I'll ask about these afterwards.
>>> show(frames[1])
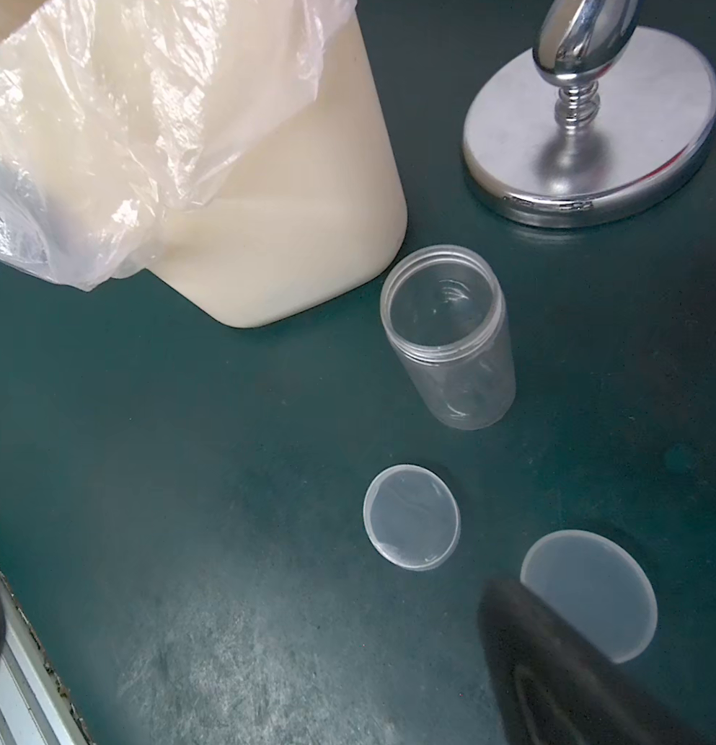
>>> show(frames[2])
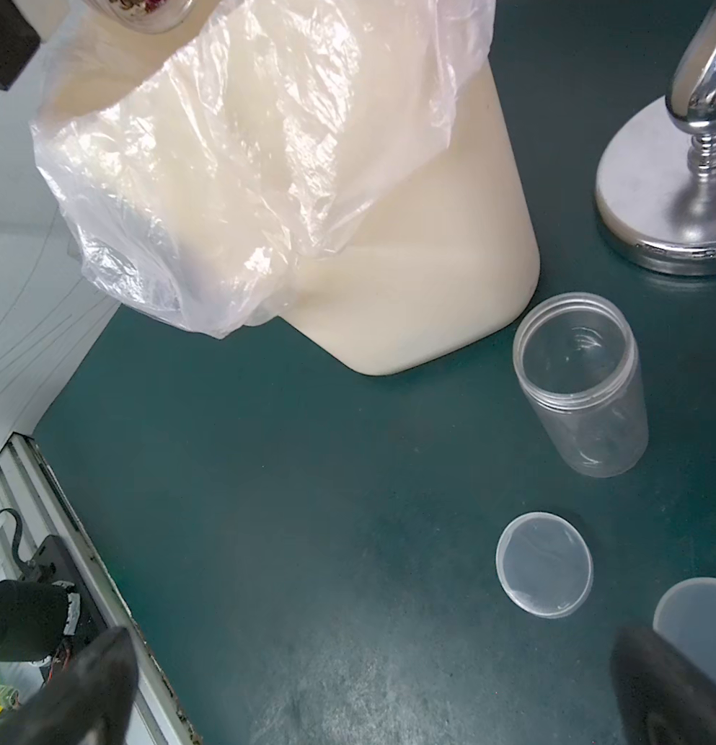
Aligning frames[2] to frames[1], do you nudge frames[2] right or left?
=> left
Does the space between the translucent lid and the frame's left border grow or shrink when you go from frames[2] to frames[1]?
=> shrink
